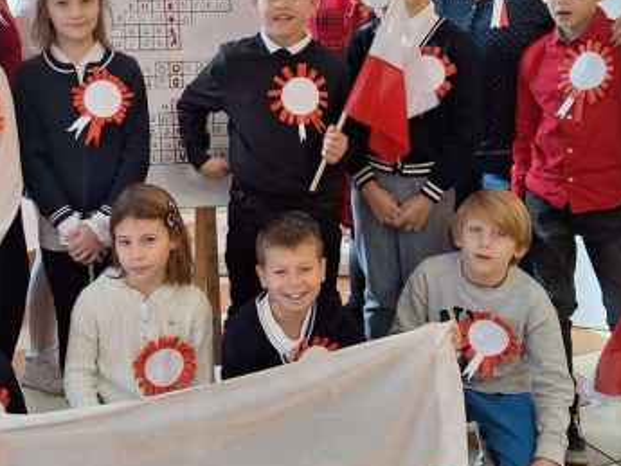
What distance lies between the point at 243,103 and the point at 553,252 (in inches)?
34.4

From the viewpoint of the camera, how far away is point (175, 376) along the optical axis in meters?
2.17

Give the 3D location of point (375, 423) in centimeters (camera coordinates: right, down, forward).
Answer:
(13, 38, 203)

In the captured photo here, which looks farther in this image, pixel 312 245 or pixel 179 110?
pixel 179 110

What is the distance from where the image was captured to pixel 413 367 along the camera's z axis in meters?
2.03

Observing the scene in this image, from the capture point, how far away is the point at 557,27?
2491 millimetres

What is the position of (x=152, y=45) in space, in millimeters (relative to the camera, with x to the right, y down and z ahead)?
(-462, -545, 2805)

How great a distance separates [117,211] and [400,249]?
0.81m

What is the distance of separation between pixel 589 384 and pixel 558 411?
90cm

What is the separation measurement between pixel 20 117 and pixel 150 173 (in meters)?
0.54

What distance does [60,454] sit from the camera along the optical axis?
1.87 m

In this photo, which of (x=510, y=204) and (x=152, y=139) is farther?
(x=152, y=139)

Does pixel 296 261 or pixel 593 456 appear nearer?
pixel 296 261

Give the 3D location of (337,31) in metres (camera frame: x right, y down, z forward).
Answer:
(0.07, -0.56, 2.72)

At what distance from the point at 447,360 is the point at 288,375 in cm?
32

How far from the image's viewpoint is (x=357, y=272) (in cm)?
282

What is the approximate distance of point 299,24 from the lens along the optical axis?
93.9 inches

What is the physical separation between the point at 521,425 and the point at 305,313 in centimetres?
56

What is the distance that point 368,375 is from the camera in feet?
6.63

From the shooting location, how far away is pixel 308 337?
222 cm

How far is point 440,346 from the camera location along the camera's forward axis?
2029mm
